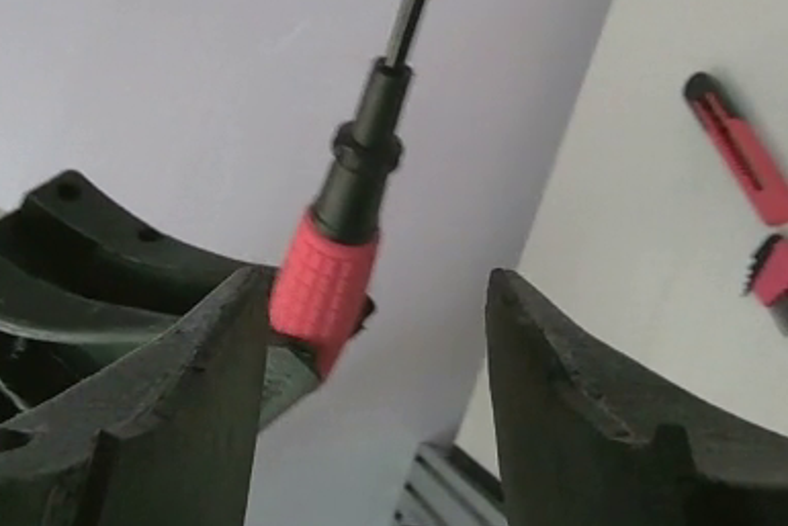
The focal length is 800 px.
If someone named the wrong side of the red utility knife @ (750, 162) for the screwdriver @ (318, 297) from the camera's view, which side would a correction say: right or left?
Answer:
left
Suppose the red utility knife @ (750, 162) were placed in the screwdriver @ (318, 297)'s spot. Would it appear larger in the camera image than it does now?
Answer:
yes
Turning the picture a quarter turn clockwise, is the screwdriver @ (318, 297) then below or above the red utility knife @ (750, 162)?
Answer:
above
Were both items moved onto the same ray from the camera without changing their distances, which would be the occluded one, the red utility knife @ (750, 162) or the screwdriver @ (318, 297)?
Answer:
the red utility knife
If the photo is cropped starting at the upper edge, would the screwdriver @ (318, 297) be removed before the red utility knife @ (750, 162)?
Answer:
no
